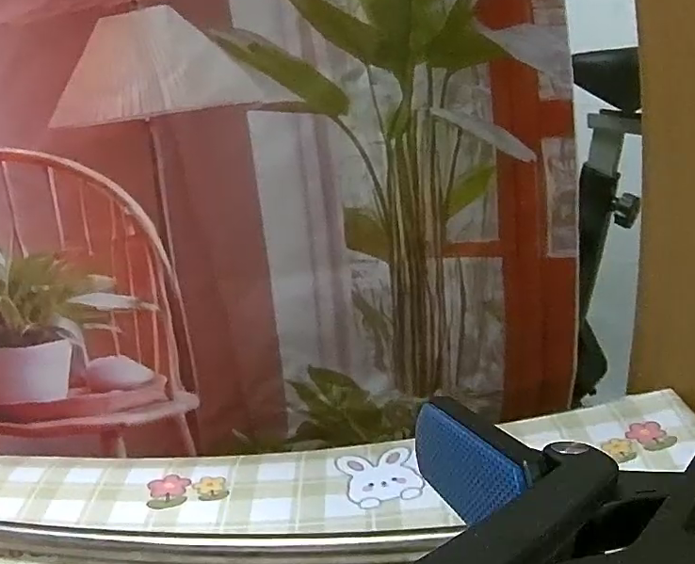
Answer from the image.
**Which of the two, the spot at <600, 4> or the spot at <551, 362>, is further from the camera?**
the spot at <600, 4>

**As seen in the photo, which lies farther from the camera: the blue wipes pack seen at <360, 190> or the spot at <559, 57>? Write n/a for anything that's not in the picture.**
n/a

